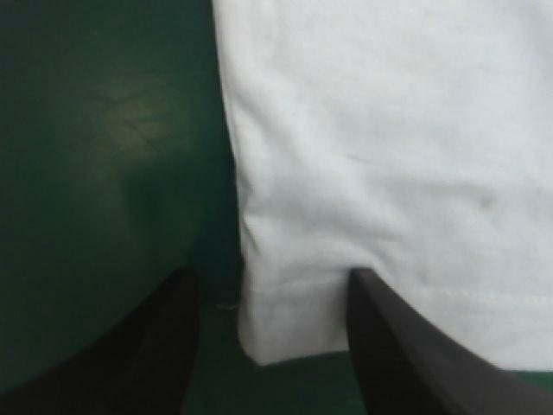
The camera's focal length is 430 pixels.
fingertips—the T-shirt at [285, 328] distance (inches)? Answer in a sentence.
The gap is 0.4 in.
